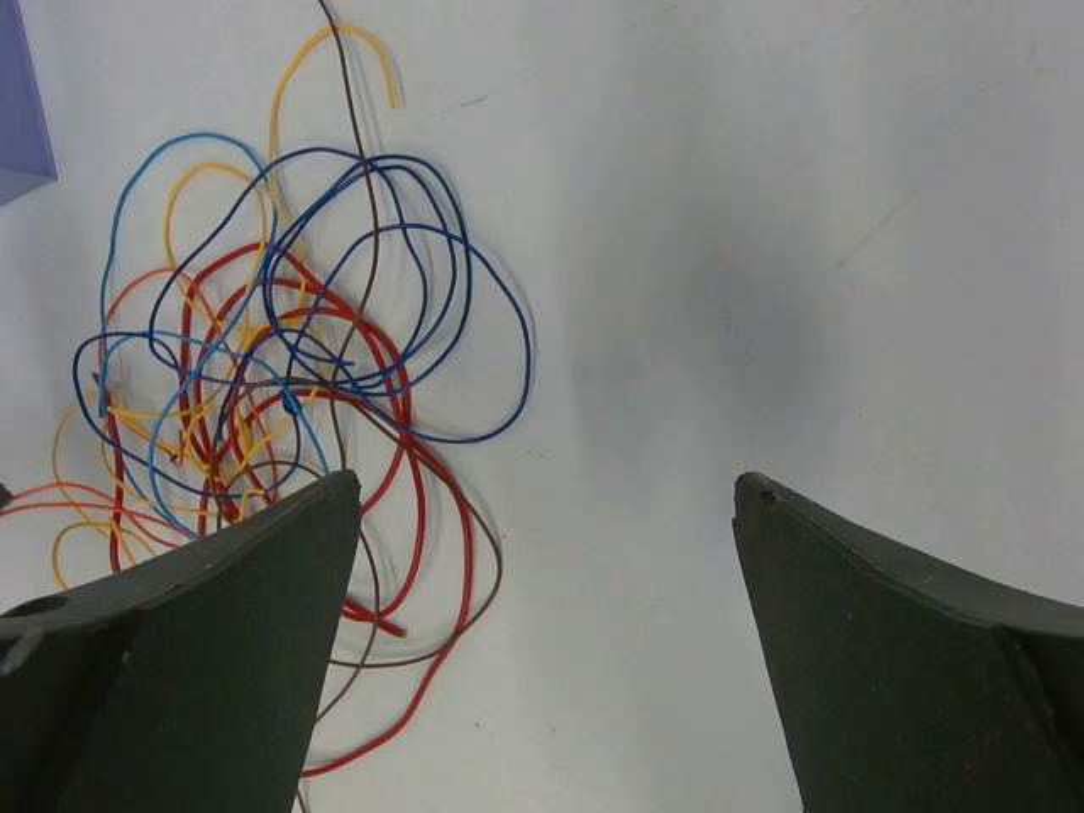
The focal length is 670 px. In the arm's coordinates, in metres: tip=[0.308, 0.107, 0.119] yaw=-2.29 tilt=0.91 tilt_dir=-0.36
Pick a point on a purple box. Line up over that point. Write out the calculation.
Purple box: pixel (27, 165)
Spot straight below the gripper: (660, 442)
Error right in the picture ≈ -0.332 m
Error up in the picture ≈ 0.136 m
Picture right, in the arm's axes = (cos(yaw), sin(yaw)) = (cos(-2.29), sin(-2.29)) = (-0.659, -0.752)
Picture up, in the arm's axes = (-sin(yaw), cos(yaw)) = (0.752, -0.659)
Move = error right * picture right + error up * picture up = -0.332 * (-0.659, -0.752) + 0.136 * (0.752, -0.659) = (0.321, 0.160) m
Target = tip + move = (0.308, 0.107) + (0.321, 0.160) = (0.629, 0.267) m
Length of the move = sqrt(0.321^2 + 0.160^2) = 0.359 m
Lined up to begin with (within 0.02 m)? 0.359 >= 0.02, so no
